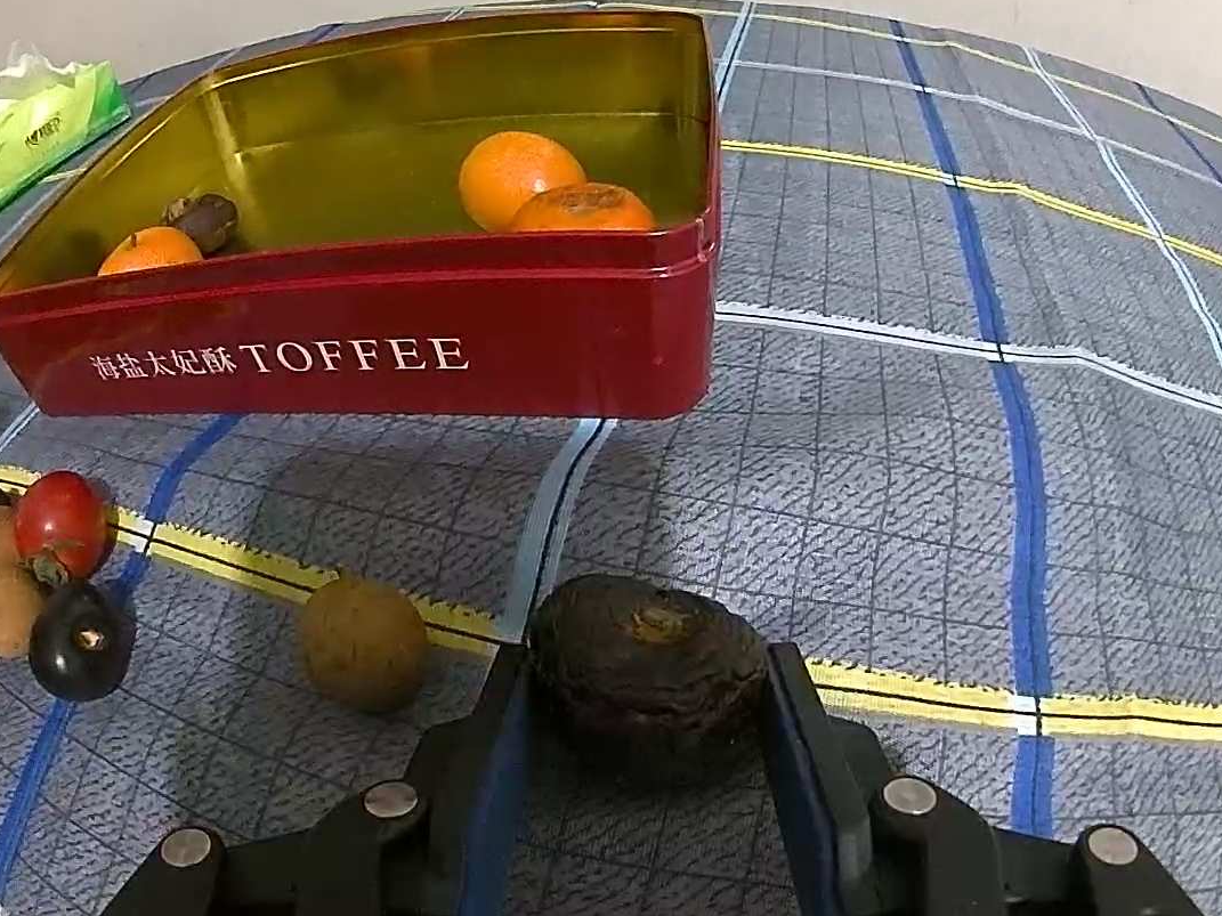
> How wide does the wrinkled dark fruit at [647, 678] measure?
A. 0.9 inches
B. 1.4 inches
B. 1.4 inches
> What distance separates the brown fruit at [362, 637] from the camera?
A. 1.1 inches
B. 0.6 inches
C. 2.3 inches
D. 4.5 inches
D. 4.5 inches
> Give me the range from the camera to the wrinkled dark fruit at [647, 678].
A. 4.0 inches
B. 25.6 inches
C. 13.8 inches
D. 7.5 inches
A. 4.0 inches
